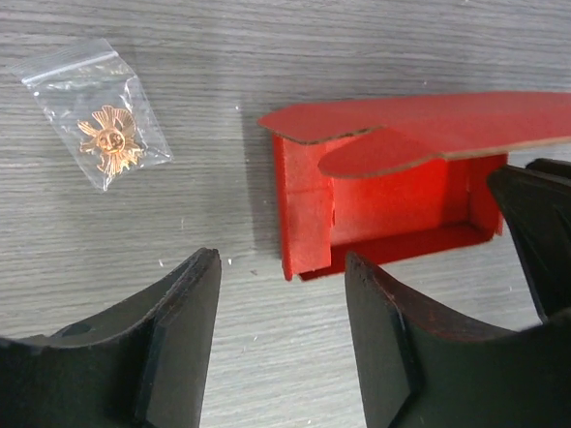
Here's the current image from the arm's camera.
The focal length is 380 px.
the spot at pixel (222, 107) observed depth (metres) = 0.182
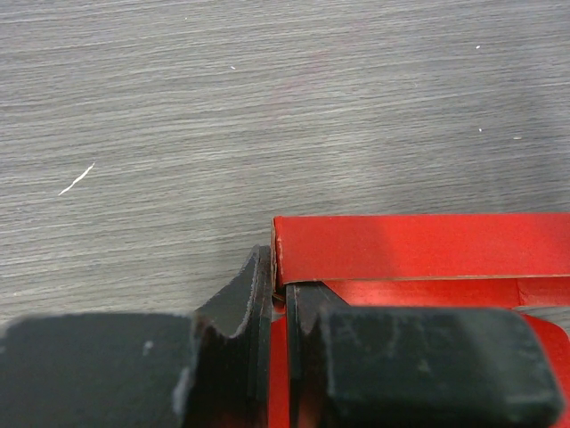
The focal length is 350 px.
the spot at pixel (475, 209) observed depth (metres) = 0.192
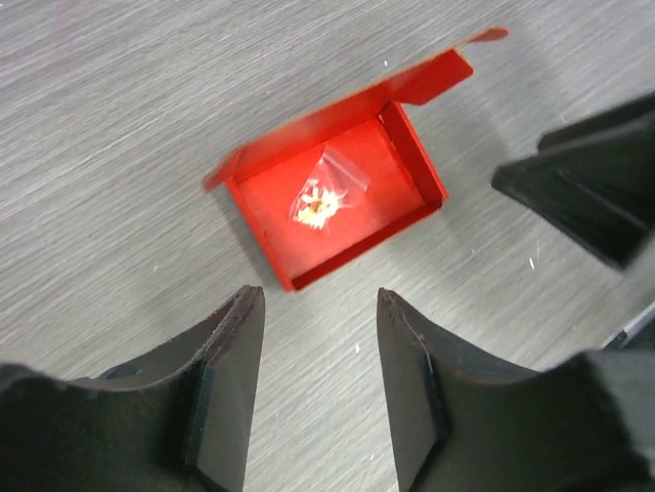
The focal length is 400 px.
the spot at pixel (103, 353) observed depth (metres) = 0.248
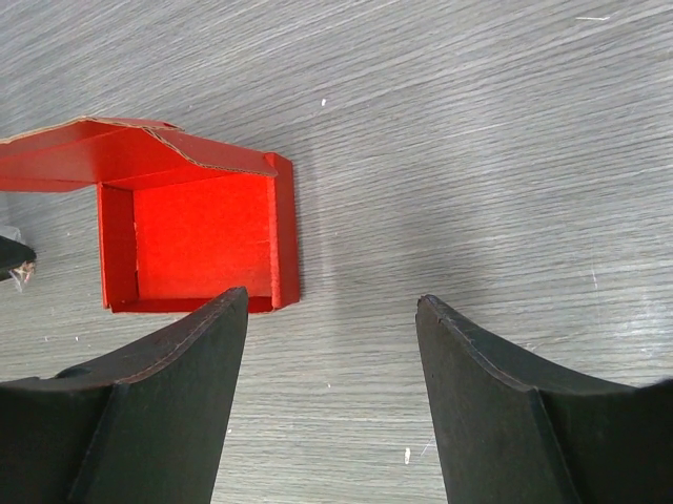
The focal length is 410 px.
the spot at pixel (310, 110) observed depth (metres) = 0.230
